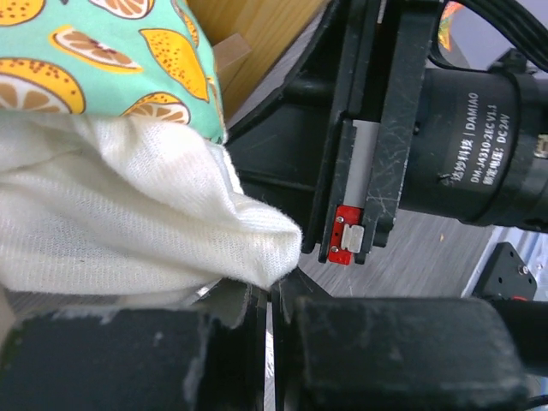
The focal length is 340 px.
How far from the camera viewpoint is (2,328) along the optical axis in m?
0.16

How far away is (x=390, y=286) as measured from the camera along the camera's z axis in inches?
11.26

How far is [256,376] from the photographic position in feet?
0.21

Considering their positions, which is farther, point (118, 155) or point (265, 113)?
point (265, 113)

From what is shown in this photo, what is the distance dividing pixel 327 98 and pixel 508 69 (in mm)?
64

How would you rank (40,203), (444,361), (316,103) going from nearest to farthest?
(444,361), (40,203), (316,103)

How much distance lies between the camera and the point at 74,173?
3.70 inches

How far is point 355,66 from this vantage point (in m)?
0.11

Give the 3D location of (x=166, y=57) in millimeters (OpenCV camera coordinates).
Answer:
(-30, -41, 92)

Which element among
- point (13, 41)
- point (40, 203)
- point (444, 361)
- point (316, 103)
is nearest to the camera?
point (444, 361)

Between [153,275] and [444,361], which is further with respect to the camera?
[153,275]

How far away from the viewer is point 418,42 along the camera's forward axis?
0.10 meters

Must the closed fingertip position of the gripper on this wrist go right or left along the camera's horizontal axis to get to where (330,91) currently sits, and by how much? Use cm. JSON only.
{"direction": "right", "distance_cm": 2.4}

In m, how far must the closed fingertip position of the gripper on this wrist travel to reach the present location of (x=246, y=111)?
0.14

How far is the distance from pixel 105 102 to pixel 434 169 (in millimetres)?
101

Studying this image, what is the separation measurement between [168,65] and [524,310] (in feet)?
1.11

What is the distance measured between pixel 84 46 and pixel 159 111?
22mm

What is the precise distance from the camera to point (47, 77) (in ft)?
0.24

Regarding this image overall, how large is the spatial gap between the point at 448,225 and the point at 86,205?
33.5 cm

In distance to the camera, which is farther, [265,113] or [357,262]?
[265,113]

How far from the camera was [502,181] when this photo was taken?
0.361ft

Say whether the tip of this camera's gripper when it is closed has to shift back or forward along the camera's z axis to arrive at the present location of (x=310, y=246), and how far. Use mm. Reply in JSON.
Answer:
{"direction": "back", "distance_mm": 27}

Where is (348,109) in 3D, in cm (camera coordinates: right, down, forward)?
(2.5, -3.4, 11.5)

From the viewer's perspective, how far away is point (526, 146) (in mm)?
106

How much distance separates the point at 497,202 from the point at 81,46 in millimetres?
132

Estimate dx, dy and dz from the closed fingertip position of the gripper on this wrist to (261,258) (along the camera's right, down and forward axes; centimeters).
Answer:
(0.0, -0.4, -5.8)

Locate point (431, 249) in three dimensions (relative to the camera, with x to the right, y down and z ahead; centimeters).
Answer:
(15.0, 4.0, 32.0)
